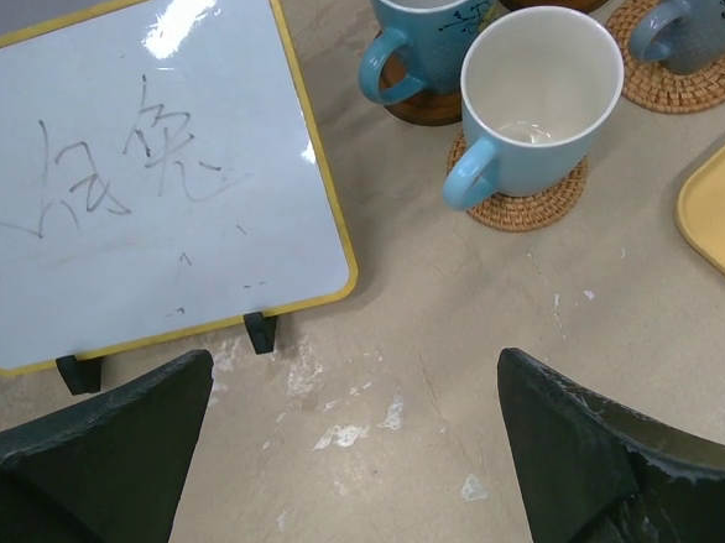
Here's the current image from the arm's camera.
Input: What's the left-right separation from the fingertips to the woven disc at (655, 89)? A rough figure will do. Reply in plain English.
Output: 21 cm right, more or less.
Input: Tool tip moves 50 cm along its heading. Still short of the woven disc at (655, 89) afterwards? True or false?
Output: false
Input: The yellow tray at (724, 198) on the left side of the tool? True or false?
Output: false
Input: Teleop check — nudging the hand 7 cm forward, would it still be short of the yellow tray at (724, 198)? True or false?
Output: true
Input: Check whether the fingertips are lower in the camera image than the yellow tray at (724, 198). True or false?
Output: True.
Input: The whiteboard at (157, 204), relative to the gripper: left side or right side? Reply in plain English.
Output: Left, judging by the image.
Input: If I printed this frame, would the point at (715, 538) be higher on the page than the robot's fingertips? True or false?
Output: False.
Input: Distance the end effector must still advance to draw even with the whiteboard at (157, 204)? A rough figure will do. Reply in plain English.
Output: Something like 17 cm.
